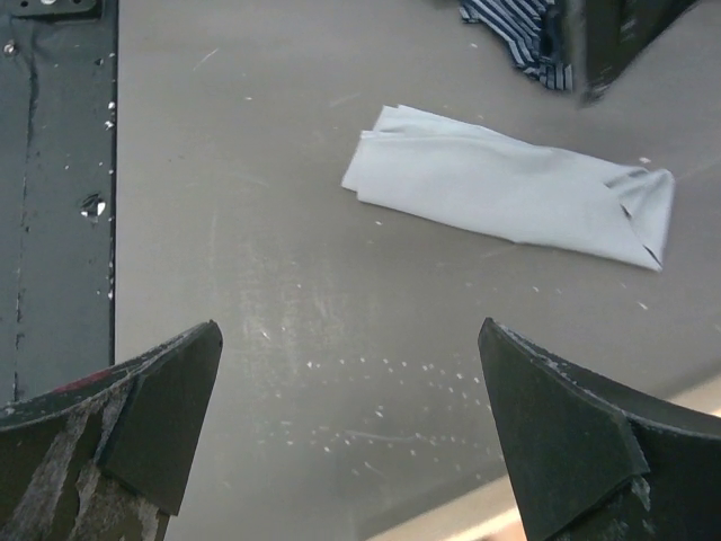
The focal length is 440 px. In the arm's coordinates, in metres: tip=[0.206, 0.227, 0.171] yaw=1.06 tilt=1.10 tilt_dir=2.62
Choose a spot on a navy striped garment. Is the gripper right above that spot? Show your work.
Navy striped garment: pixel (526, 23)
Spot straight below the gripper: (345, 356)
Error right in the picture ~ 0.138 m
Error up in the picture ~ 0.253 m
Picture right, in the arm's axes = (cos(yaw), sin(yaw)) = (cos(1.06), sin(1.06)) = (0.489, 0.872)
Picture up, in the arm's axes = (-sin(yaw), cos(yaw)) = (-0.872, 0.489)
Move = error right * picture right + error up * picture up = 0.138 * (0.489, 0.872) + 0.253 * (-0.872, 0.489) = (-0.153, 0.244) m
New position = tip + move = (0.206, 0.227) + (-0.153, 0.244) = (0.053, 0.471) m
Distance to move = sqrt((-0.153)**2 + 0.244**2) = 0.288 m
Lined up (within 0.02 m)? 0.288 >= 0.02, so no
